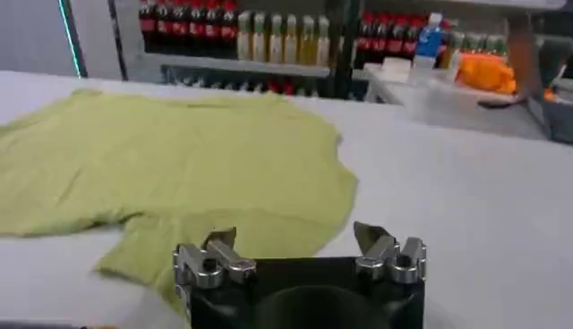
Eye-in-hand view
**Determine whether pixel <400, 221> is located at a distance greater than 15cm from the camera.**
yes

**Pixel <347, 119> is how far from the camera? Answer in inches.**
24.0

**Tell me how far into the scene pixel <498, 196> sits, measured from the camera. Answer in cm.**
39.3

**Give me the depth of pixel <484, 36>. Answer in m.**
1.354

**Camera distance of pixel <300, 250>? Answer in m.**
0.278

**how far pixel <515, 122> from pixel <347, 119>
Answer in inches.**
16.6

